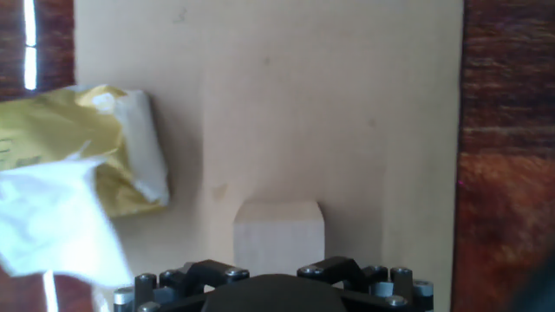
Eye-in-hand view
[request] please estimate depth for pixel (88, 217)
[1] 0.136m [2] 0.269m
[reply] 2
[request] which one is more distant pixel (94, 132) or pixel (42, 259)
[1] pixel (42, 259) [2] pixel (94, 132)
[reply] 1
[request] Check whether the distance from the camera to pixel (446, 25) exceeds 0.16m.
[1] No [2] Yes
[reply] 2
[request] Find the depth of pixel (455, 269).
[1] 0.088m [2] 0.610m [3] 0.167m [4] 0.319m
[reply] 4
